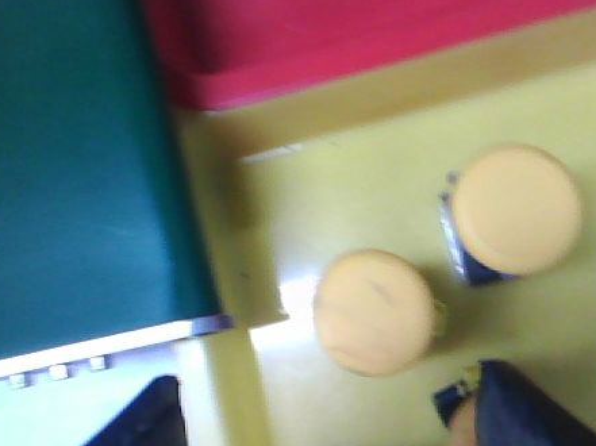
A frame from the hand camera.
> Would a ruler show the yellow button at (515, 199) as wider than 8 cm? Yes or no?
No
